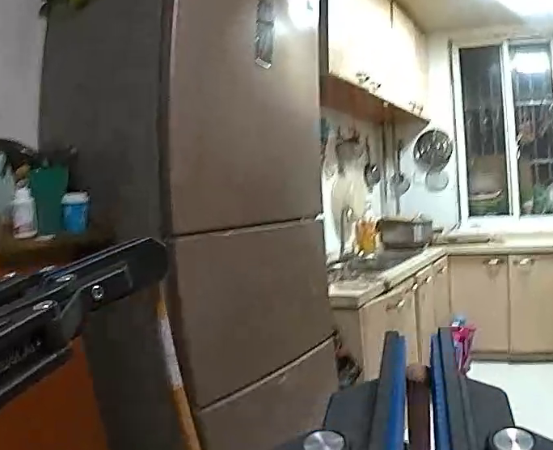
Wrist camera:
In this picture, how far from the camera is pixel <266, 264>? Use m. 1.16
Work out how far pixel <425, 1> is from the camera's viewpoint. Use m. 2.73
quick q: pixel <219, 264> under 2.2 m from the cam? yep
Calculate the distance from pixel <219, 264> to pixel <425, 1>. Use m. 2.43
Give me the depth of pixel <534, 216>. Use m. 3.18
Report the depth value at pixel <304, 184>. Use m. 1.31
